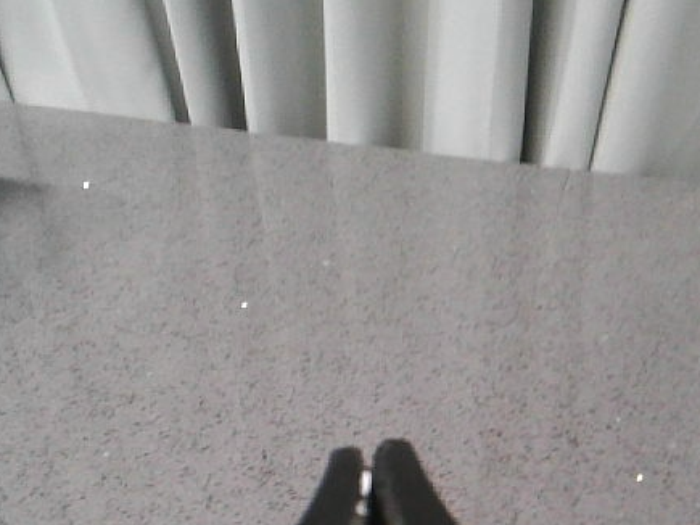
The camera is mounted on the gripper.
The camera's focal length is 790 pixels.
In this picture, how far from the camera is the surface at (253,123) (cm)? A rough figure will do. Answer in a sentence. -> The surface at (253,123) has a depth from the camera of 80 centimetres.
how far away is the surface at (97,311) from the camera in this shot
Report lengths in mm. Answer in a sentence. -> The depth of the surface at (97,311) is 548 millimetres.
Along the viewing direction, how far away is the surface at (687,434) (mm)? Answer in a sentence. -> The estimated depth of the surface at (687,434) from the camera is 430 millimetres.
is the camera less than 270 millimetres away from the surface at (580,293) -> No.
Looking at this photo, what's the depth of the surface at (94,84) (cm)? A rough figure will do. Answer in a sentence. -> From where the picture was taken, the surface at (94,84) is about 83 centimetres away.
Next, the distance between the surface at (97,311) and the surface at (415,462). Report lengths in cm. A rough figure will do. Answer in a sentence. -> As the crow flies, the surface at (97,311) to the surface at (415,462) is 48 centimetres.
